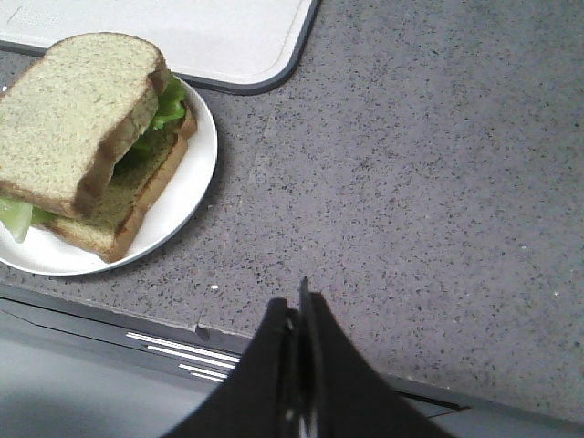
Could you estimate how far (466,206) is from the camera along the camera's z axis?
32.2cm

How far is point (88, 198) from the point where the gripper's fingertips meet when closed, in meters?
0.194

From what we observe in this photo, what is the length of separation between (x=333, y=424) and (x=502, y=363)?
0.250m

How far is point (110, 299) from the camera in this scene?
11.86 inches

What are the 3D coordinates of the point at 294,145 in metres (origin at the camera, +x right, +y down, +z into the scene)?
(0.004, -0.050, 0.353)

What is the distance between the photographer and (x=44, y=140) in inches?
10.96

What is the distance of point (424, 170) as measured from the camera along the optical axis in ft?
1.107

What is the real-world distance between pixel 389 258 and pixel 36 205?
0.224 m

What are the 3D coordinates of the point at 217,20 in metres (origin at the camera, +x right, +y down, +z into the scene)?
(-0.065, -0.172, 0.414)

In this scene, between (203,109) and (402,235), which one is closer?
(402,235)

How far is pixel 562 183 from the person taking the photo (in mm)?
327

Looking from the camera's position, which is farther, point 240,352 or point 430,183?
point 430,183

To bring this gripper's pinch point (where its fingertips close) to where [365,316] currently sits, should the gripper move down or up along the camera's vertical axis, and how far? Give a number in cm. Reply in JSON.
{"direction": "down", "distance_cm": 3.7}

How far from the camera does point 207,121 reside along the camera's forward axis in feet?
1.138

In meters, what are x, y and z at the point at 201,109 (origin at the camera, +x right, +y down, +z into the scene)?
(-0.069, -0.077, 0.352)

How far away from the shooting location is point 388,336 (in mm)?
282

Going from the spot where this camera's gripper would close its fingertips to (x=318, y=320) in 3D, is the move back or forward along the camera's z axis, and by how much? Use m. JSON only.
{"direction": "back", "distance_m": 0.020}

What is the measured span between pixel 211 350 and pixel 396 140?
0.215 m

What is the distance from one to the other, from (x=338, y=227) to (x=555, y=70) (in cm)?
23.3

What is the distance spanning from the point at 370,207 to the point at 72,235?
0.675 ft

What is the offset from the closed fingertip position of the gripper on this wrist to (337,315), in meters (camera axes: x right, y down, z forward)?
(0.028, 0.037, 0.173)

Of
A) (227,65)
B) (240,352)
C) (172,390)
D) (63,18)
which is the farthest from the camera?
(172,390)

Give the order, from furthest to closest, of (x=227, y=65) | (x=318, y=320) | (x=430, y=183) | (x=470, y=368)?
1. (x=227, y=65)
2. (x=430, y=183)
3. (x=470, y=368)
4. (x=318, y=320)

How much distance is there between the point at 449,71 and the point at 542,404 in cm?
25.9

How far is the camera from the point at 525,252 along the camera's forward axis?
0.997 feet

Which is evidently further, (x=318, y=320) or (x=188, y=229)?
(x=188, y=229)

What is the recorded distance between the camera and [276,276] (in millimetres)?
304
